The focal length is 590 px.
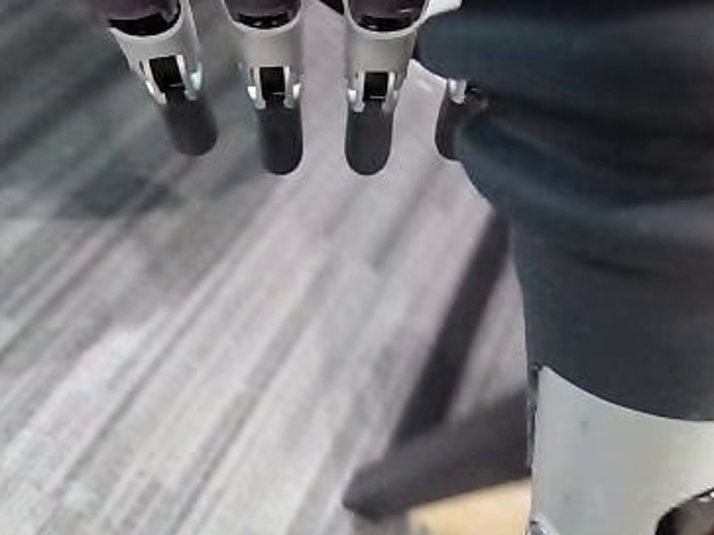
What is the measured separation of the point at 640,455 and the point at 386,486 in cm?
49.8

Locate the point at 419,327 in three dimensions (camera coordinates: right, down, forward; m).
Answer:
(0.078, 0.075, 0.735)

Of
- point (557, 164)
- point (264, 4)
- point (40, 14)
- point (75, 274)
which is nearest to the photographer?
point (557, 164)

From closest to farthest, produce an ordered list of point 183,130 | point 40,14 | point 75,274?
1. point 183,130
2. point 75,274
3. point 40,14

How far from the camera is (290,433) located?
0.62m

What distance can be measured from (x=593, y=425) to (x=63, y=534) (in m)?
0.56

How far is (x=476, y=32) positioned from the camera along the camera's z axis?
64 millimetres

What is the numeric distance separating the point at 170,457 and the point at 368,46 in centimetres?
51.8

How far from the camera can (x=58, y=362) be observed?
22.62 inches

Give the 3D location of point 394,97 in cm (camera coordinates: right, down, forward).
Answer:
(1.0, -4.6, 16.7)

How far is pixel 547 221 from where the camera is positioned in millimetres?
68

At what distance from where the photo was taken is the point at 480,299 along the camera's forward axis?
78.8 centimetres

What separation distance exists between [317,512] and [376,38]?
1.778ft

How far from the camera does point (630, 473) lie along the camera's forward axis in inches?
3.35

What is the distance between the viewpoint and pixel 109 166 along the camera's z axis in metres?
0.70

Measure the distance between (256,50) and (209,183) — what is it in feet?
1.98

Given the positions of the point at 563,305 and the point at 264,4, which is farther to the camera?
the point at 264,4

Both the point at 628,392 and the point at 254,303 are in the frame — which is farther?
the point at 254,303

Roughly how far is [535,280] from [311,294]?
0.63 meters

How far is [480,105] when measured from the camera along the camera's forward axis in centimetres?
7.6

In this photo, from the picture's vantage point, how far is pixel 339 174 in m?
0.81

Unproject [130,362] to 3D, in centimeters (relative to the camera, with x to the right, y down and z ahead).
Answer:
(-23.2, 9.8, 59.8)

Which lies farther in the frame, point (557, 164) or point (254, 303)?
point (254, 303)
